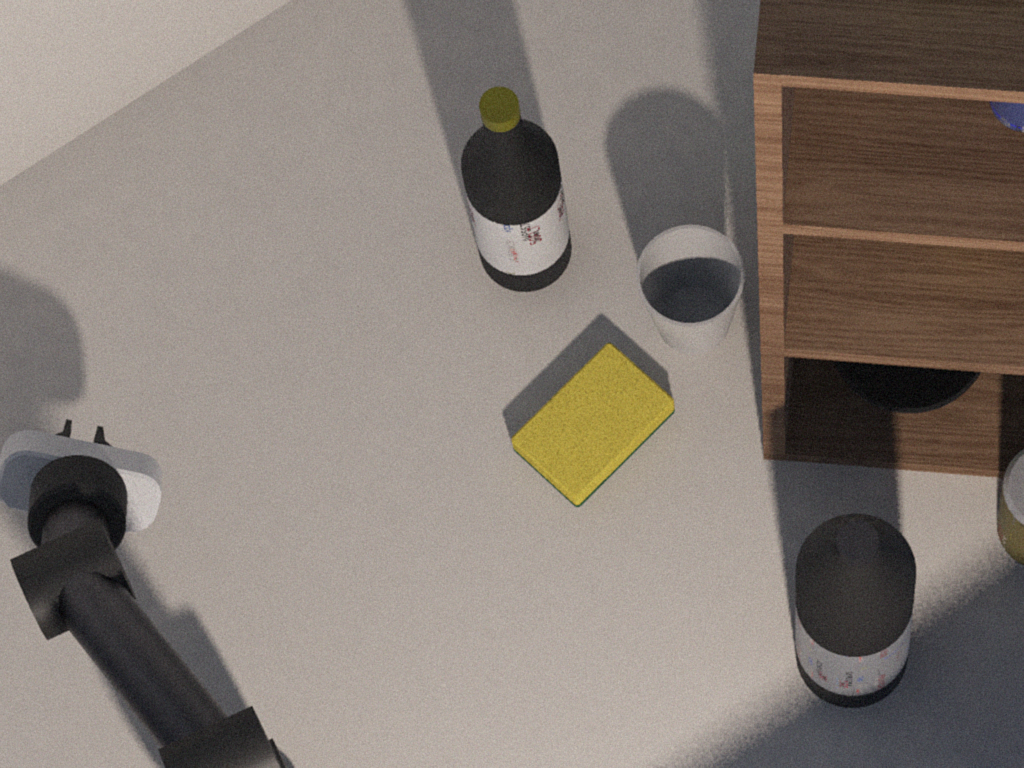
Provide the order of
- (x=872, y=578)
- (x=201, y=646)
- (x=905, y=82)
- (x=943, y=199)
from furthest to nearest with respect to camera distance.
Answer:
(x=201, y=646) → (x=872, y=578) → (x=943, y=199) → (x=905, y=82)

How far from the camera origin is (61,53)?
3109 millimetres

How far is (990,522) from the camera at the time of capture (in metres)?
3.087

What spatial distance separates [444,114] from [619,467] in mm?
342

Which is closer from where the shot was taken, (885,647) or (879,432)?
(885,647)

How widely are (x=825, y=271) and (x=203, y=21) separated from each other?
0.627m

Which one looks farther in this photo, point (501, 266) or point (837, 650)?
point (501, 266)

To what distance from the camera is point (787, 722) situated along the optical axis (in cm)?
304.6

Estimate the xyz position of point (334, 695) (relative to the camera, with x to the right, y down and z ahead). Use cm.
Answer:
(-14.0, 24.6, 307.8)

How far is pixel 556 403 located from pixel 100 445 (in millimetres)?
371

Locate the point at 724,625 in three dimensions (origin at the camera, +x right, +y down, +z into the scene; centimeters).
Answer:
(16.7, 19.0, 307.4)

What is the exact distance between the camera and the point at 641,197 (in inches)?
125.84

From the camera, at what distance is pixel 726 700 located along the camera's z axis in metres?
3.055

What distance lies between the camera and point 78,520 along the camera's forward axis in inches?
114.75

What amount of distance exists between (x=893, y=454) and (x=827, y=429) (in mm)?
56

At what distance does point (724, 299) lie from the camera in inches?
123.95

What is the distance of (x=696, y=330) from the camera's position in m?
3.063

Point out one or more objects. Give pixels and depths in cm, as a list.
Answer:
- bottle [854, 609]: 281.2 cm
